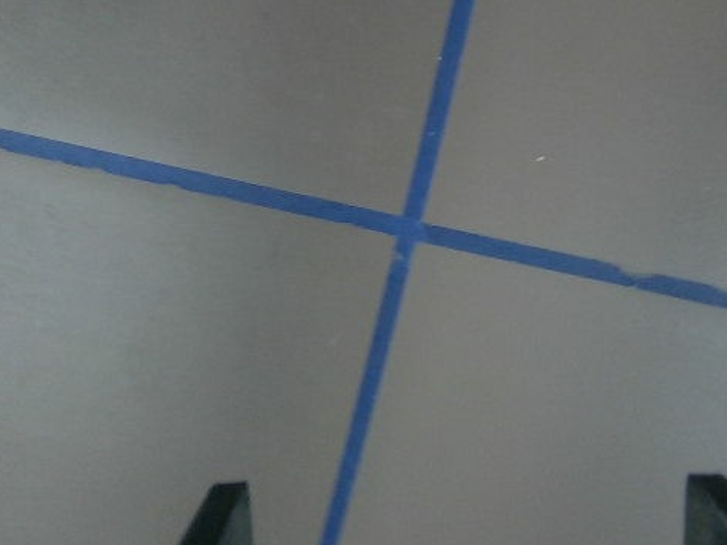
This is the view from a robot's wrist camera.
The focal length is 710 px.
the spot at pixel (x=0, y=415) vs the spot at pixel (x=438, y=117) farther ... The spot at pixel (x=0, y=415)
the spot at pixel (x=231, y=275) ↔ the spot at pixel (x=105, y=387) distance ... 91 millimetres
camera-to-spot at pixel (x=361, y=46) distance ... 328 millimetres
